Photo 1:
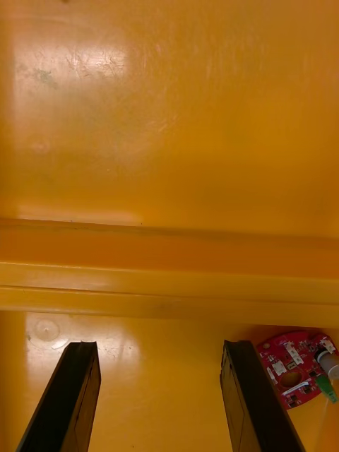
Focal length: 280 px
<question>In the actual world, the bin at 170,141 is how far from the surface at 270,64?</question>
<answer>83 mm</answer>
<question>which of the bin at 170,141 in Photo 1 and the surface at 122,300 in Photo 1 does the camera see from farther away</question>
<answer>the bin at 170,141 in Photo 1</answer>
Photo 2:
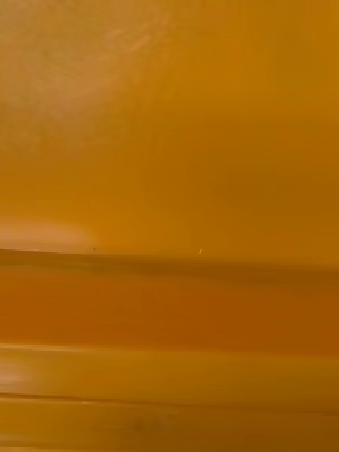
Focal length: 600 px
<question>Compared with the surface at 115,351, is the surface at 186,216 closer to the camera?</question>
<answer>no</answer>
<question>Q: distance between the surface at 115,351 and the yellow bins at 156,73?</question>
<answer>95 mm</answer>
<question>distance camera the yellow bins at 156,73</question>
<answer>196 mm</answer>
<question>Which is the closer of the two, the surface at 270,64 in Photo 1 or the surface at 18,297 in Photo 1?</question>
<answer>the surface at 18,297 in Photo 1</answer>
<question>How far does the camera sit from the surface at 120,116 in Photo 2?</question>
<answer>199 mm</answer>
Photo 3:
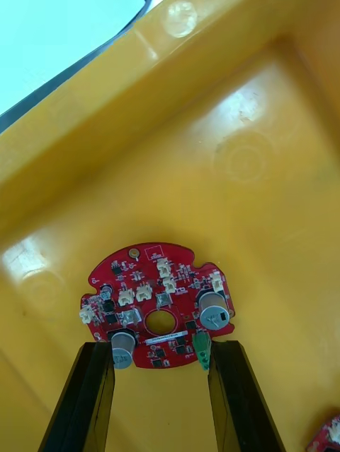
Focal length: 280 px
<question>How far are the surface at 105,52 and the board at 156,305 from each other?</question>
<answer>134 mm</answer>
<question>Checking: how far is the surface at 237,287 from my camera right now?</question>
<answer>173 mm</answer>
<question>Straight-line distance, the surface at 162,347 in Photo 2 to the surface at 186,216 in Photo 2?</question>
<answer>65 mm</answer>
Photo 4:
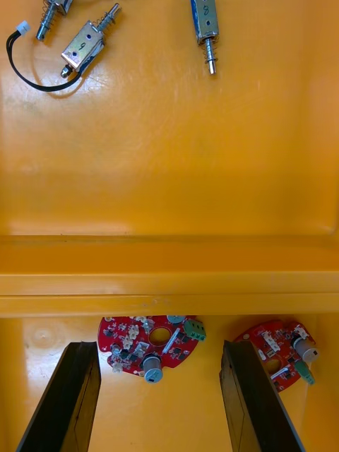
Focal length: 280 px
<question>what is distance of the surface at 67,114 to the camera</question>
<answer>209 mm</answer>
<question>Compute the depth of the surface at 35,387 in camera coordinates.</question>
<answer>261 mm</answer>
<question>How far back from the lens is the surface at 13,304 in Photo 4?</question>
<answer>173 mm</answer>
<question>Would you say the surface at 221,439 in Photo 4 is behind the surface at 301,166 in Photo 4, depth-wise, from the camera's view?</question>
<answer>yes</answer>
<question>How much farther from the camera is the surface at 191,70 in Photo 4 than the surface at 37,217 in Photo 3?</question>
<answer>29 mm</answer>
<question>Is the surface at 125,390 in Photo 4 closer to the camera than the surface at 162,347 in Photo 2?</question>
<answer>no</answer>
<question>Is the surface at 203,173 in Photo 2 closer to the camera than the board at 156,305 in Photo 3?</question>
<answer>no</answer>
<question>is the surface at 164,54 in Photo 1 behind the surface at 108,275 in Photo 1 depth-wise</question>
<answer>yes</answer>
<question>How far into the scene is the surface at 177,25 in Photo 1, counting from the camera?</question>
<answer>177 mm</answer>
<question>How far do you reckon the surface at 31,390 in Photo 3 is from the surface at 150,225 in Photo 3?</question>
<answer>149 mm</answer>
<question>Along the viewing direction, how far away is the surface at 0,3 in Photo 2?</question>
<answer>189 mm</answer>
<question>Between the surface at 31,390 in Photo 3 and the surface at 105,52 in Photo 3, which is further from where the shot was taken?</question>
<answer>the surface at 31,390 in Photo 3</answer>
